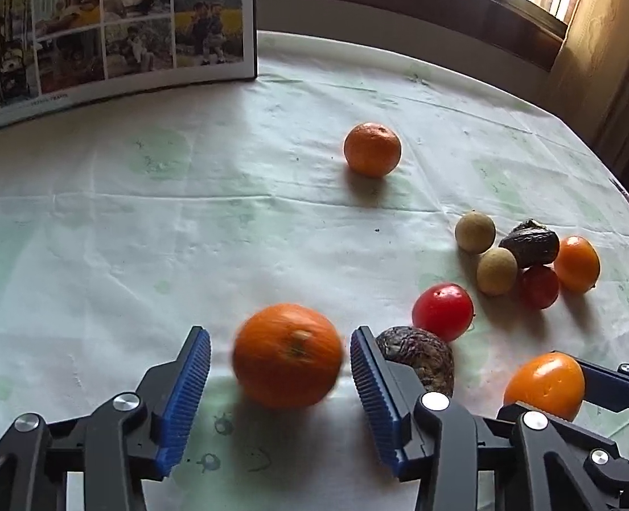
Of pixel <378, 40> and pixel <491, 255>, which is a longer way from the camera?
Pixel <378, 40>
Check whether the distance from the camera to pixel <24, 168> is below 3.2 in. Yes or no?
No
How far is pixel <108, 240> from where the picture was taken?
6.2 in
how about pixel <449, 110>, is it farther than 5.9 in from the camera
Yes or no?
Yes
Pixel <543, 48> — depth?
26.2 in
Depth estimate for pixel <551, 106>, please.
29.1 in
